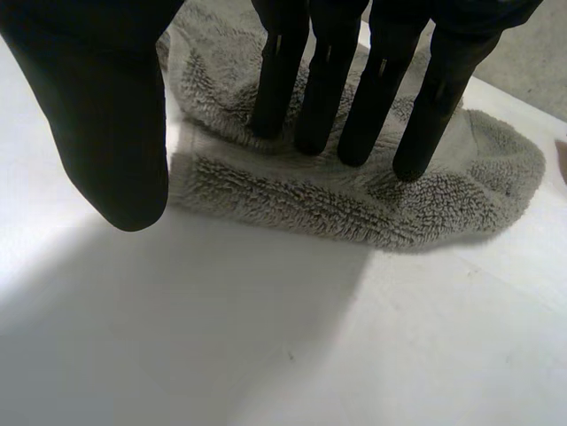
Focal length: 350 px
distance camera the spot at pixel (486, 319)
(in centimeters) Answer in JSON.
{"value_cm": 14.3}
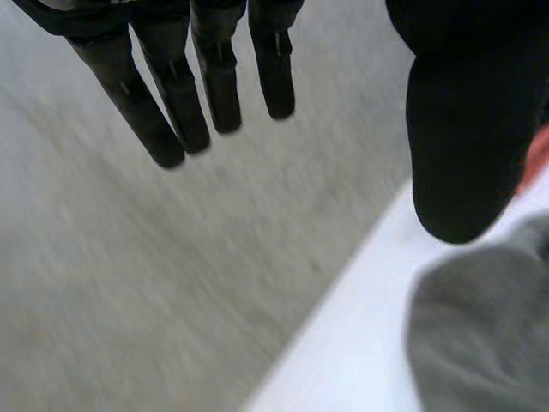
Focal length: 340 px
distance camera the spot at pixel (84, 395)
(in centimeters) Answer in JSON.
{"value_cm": 58.1}
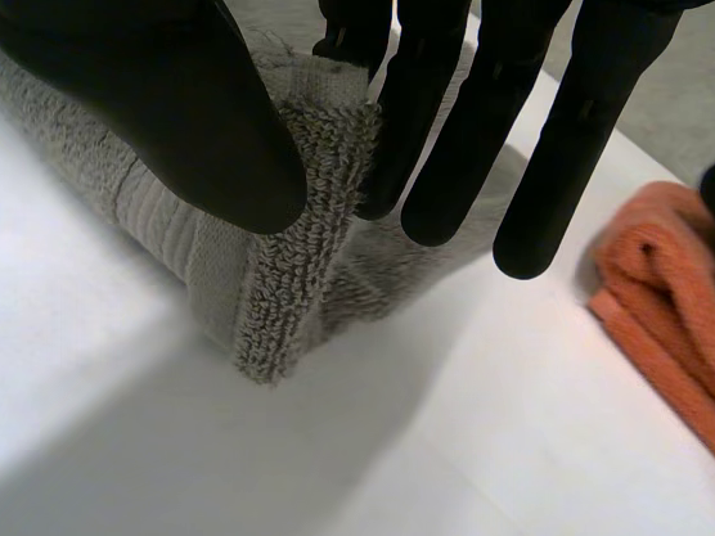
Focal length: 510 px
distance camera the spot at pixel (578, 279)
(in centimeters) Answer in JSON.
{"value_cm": 31.4}
